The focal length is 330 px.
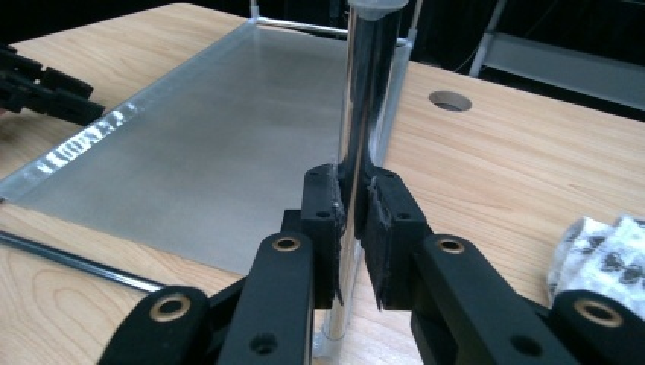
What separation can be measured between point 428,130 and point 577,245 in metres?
0.181

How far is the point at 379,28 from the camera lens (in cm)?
6.7

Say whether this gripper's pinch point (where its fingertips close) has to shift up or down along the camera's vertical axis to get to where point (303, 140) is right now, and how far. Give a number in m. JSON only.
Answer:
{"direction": "up", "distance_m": 0.046}

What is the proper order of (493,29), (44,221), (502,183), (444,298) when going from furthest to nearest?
(493,29) > (502,183) > (44,221) > (444,298)

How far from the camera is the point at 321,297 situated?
0.268ft

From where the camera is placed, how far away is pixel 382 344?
0.584 ft

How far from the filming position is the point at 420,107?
37.1 cm

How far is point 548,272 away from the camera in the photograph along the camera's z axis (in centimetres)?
20.0

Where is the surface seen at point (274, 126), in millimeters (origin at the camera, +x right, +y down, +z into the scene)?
(-46, -54, 325)

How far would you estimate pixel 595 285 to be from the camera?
0.554 ft

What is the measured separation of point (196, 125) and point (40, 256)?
6.43 inches

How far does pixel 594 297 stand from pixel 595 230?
16.5 cm

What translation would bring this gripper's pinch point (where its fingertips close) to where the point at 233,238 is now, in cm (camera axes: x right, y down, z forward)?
(-6.9, 3.1, 11.2)

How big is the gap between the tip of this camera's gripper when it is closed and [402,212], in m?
0.035

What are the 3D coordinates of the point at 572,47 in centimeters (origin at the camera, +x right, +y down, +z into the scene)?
(104.7, -56.1, 136.9)

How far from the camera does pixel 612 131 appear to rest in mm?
354

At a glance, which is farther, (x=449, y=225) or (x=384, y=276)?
(x=449, y=225)

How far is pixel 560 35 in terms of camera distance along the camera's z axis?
1.391 metres

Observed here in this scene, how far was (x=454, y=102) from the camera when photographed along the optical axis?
1.266 feet

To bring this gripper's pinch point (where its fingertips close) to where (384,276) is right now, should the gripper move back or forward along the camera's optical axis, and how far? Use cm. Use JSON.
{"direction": "back", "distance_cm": 3.2}

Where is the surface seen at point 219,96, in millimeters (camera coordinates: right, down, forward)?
(-113, -95, 364)

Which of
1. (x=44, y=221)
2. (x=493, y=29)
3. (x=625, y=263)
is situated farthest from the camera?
(x=493, y=29)

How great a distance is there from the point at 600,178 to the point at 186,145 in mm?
372

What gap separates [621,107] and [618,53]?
8.90 inches

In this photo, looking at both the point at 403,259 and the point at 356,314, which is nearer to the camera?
the point at 403,259

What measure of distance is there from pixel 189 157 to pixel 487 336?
0.277 meters

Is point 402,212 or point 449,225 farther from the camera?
point 449,225
